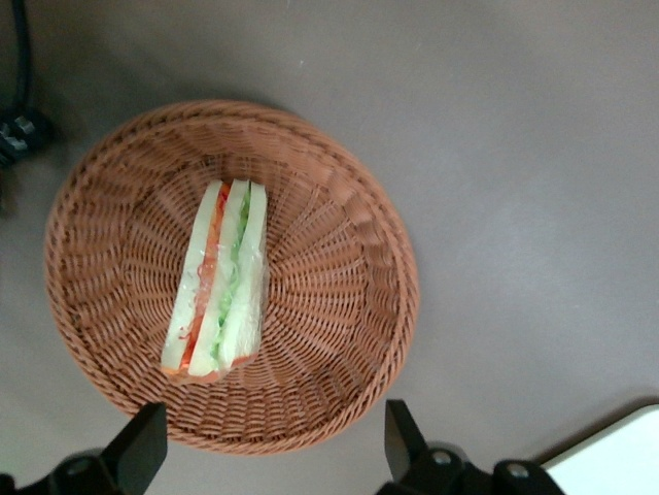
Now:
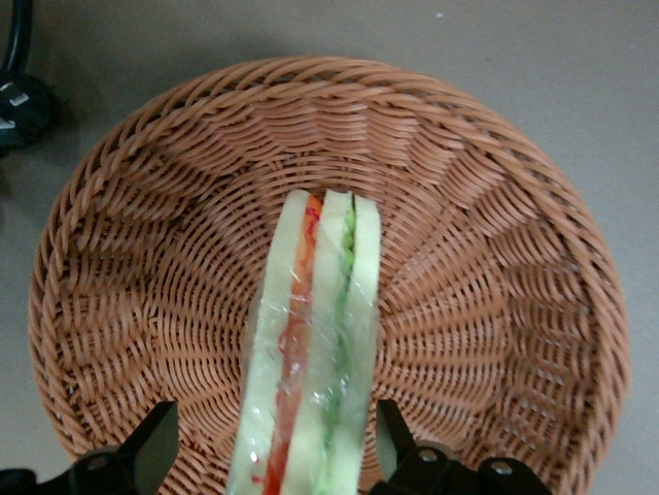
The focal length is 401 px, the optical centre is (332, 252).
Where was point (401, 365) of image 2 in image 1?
[292, 294]
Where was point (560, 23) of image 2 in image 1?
[379, 66]
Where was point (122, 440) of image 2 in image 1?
[111, 354]
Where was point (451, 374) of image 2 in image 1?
[327, 299]
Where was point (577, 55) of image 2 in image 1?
[391, 86]
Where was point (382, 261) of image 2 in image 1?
[274, 224]
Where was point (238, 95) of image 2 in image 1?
[167, 124]
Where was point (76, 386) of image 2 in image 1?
[78, 316]
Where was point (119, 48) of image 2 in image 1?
[92, 88]
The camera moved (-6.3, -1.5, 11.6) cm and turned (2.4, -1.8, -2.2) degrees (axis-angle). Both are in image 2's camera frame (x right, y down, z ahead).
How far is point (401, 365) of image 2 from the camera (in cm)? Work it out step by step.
Match in image 1: (292, 294)
Lens distortion: small
Corrected for the turn = (292, 294) rotated by (-2.4, 1.8, 2.2) degrees = (303, 310)
Parallax in x = 303 − 401 = -98 px
Pixels from centre = 303 − 332 = -29 px
Depth = (focal length × move right − pixels from centre × move ahead) ÷ parallax = (401 × (-6.3) − (-29) × 11.6) ÷ (-98) = (-2526.3 − (-336.4)) ÷ (-98) = -2189.9 ÷ (-98) = 22.3 cm
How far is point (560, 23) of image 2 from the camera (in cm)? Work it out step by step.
Match in image 1: (379, 66)
Lens distortion: small
Corrected for the turn = (379, 66) rotated by (-2.4, 1.8, 2.2) degrees = (398, 87)
Parallax in x = 398 − 560 = -162 px
Pixels from centre = 398 − 332 = 66 px
Depth = (focal length × move right − pixels from centre × move ahead) ÷ parallax = (401 × (-6.3) − 66 × 11.6) ÷ (-162) = (-2526.3 − 765.6) ÷ (-162) = -3291.9 ÷ (-162) = 20.3 cm
